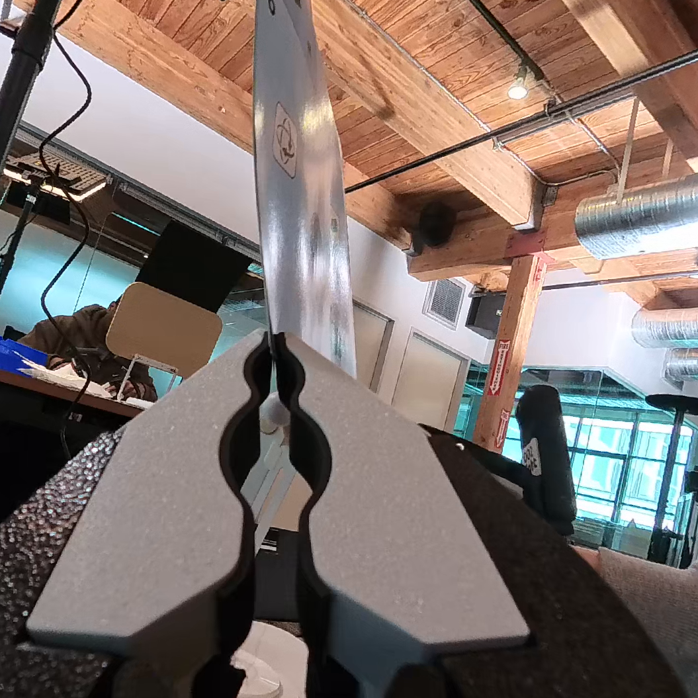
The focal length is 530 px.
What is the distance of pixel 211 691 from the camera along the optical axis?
251mm

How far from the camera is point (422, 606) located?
67mm

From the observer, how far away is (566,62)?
11.275ft

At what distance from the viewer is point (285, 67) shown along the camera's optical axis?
163 mm

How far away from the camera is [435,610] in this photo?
0.218ft

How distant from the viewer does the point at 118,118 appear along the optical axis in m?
3.64

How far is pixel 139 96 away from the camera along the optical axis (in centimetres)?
372.4

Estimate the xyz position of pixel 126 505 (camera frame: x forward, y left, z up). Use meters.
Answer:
(0.075, 0.035, -0.024)

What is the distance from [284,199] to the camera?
0.502 feet

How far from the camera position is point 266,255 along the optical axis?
139 millimetres
